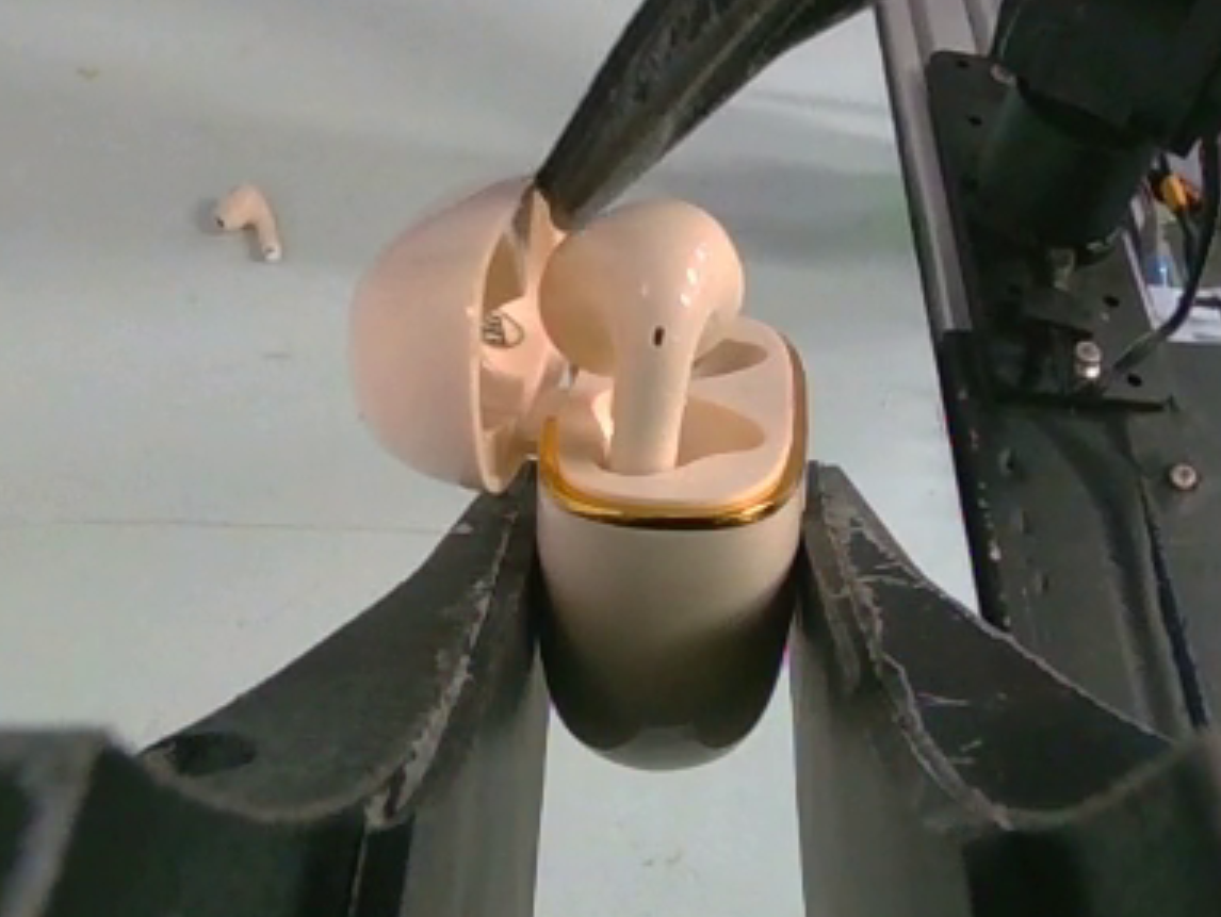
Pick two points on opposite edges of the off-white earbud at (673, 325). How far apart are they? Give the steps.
Real size ≈ 1.6 cm
Edges: (580, 367), (744, 295)
Size in pixels = sqrt((744 - 580)^2 + (367 - 295)^2) = 179 px
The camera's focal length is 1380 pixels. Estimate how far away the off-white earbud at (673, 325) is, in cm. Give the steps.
Distance from the camera = focal length * real size / size in pixels = 1380 * 1.6 / 179 = 12.3 cm
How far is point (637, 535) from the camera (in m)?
0.11
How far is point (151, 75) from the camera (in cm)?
53.8
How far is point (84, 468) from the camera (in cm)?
41.5
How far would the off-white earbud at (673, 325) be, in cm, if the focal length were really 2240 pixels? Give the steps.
Distance from the camera = focal length * real size / size in pixels = 2240 * 1.6 / 179 = 20.0 cm
